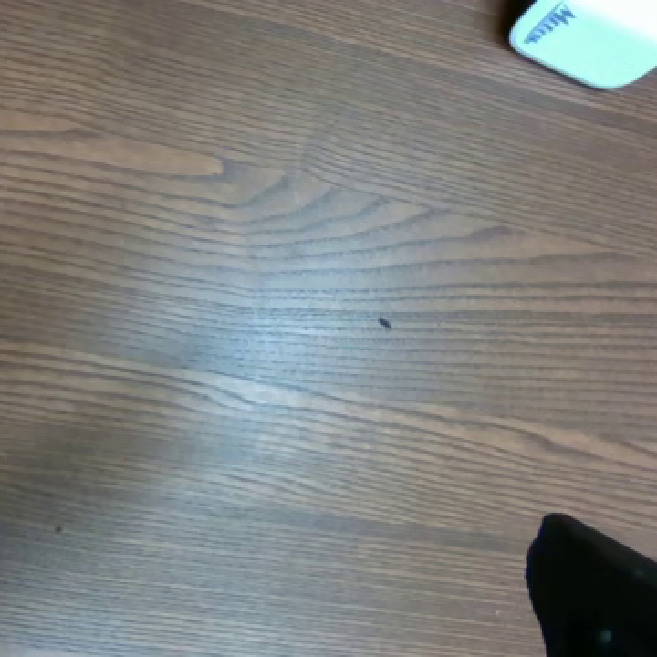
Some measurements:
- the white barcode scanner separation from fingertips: 15.1 in
